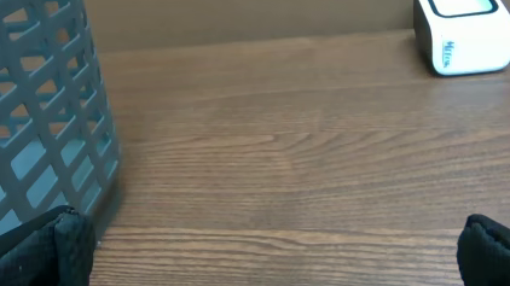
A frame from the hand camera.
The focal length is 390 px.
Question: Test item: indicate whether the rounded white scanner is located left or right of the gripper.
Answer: Right

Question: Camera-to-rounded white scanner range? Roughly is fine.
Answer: 0.44 metres

